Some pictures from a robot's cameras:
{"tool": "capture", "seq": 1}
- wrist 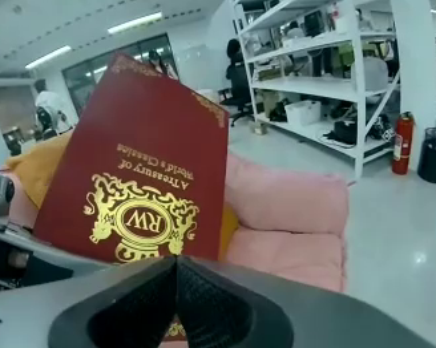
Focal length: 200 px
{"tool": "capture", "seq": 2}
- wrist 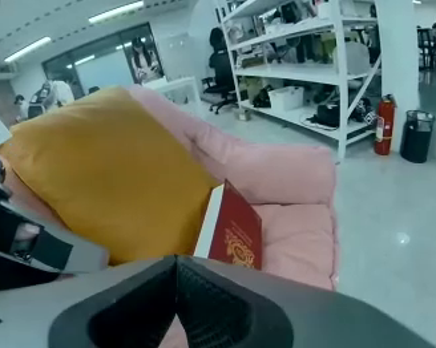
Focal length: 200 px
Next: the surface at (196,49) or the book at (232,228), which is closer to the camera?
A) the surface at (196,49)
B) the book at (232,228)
B

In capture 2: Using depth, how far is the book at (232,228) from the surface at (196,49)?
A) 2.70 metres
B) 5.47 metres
B

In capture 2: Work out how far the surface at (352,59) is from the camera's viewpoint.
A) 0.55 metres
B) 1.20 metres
B

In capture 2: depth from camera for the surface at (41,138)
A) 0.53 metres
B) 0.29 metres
B

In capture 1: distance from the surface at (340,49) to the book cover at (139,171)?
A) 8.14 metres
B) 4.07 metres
B

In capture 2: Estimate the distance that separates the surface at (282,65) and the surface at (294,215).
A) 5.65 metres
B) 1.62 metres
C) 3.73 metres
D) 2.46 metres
D

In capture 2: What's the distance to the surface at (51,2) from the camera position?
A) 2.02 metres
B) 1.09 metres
A

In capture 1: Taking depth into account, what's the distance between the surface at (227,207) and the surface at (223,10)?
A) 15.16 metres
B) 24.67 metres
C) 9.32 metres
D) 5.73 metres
D

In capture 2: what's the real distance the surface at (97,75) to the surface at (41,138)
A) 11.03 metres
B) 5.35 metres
B

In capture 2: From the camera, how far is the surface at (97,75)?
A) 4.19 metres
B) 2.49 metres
A

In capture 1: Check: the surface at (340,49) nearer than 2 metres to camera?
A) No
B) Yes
A

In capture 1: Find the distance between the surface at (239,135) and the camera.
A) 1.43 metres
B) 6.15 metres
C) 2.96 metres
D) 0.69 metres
C

